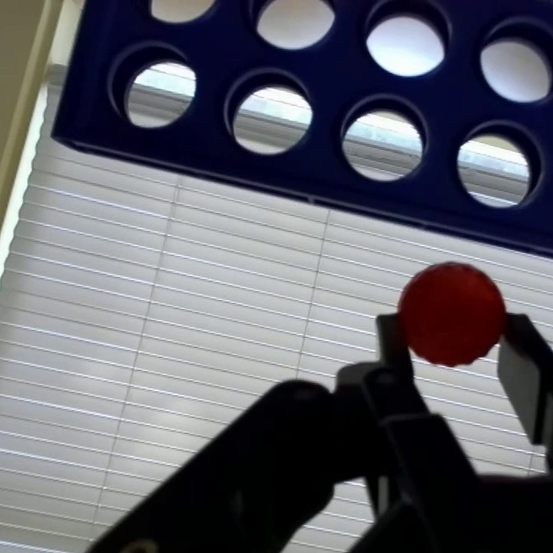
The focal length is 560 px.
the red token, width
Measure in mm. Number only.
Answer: 30
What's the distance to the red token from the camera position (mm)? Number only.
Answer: 162
